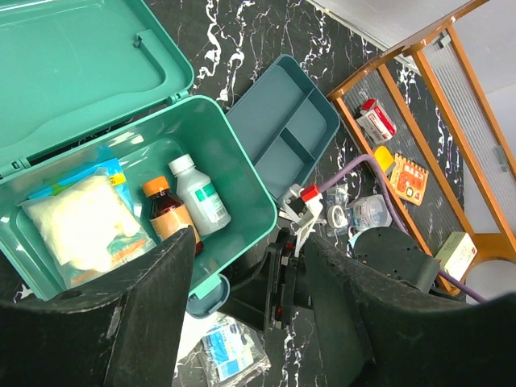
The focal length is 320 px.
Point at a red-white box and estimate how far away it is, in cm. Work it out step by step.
Location: (375, 121)
Edges: (363, 106), (389, 139)
Apparent span = √((389 - 363)² + (139 - 106)²) = 42 px
Actual span ≈ 8.0 cm
Distance = focal length · actual span / apparent span = 320 · 8.0 / 42 = 61.0 cm
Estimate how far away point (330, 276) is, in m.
0.098
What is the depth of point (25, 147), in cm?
24.2
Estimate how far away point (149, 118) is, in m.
0.281
